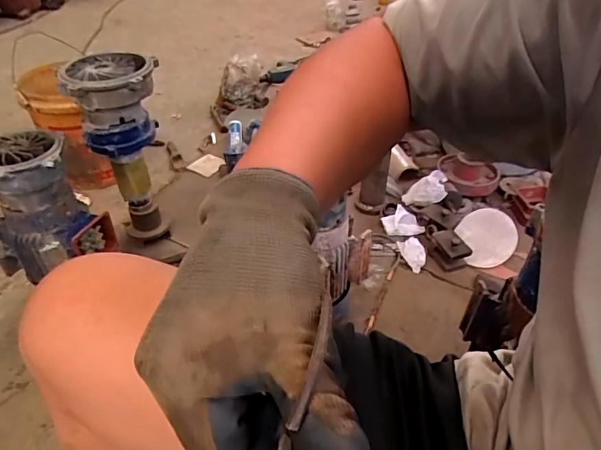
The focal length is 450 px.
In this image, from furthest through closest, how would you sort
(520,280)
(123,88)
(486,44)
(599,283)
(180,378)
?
(123,88) > (520,280) > (486,44) > (599,283) > (180,378)

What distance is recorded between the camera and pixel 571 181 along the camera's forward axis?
29.4 centimetres

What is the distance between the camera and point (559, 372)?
0.946 feet

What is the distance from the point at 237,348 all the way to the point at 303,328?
1.17 inches

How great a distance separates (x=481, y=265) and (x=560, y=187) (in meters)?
0.99

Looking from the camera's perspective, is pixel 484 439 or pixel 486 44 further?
pixel 484 439

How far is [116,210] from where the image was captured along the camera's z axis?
1467 millimetres

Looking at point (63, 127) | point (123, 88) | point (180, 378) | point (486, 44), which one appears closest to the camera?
point (180, 378)

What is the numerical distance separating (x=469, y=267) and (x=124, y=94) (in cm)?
97.1

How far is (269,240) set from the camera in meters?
0.21

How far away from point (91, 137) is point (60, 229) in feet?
0.78

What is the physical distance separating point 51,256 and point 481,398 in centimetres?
97.0

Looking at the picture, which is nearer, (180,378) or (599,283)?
(180,378)

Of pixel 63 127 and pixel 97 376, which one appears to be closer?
pixel 97 376

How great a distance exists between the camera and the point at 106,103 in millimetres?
1023

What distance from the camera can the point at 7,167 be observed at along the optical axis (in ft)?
2.81

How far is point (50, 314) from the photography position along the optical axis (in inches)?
13.76

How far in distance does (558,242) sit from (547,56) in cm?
12.7

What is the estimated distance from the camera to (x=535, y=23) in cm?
26.1

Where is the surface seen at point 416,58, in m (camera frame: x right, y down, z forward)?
(0.085, -0.121, 0.330)

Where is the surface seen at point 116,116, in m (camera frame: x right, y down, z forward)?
(-0.430, -0.254, 1.059)

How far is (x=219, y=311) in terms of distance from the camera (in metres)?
0.19

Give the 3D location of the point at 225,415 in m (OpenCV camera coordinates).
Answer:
(-0.032, 0.081, 0.192)
